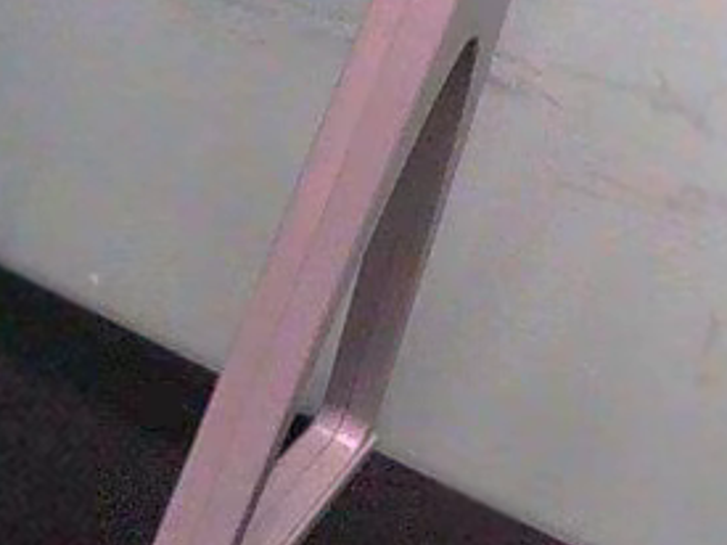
Is the camera closer to point (x=572, y=429) than to point (x=231, y=456)?
Options: Yes | No
Answer: No
Is the camera closer to point (x=210, y=318) than to point (x=508, y=38)?
Options: No | Yes
Answer: No
what's the real distance point (x=397, y=437) to point (x=712, y=152)
Options: 88 mm | 178 mm | 21 mm | 43 mm
Answer: 178 mm
Please tell me the depth of point (x=712, y=152) as seen from the camera.
Options: 377 mm | 89 mm | 777 mm | 183 mm
Answer: 377 mm
distance camera point (x=649, y=482)
Options: 879 mm | 419 mm | 607 mm
Answer: 419 mm
What's the spatial distance between point (x=572, y=429) and point (x=231, y=456)?
Options: 187 mm | 342 mm
Answer: 187 mm
